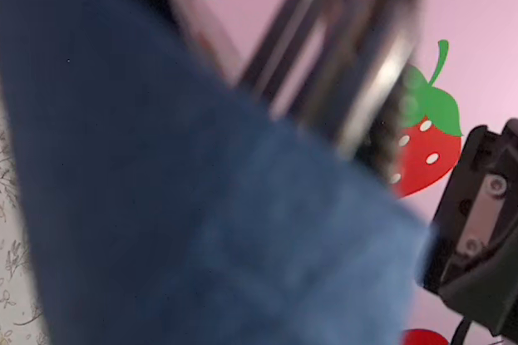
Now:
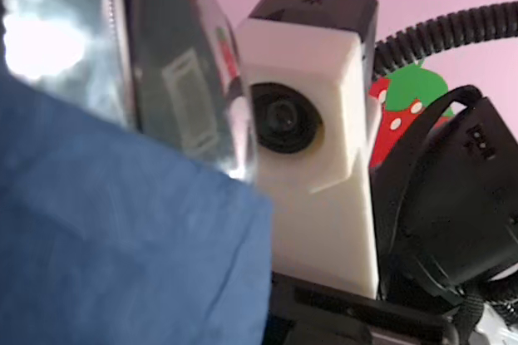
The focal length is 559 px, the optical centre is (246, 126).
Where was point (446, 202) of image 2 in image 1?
moved
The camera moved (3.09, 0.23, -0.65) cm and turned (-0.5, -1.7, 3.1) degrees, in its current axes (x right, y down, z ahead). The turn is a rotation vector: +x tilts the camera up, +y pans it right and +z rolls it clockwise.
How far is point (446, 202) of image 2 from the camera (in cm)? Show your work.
Same point in image 1: it moved, so can't triangulate
Depth by eye ≈ 21.2 cm
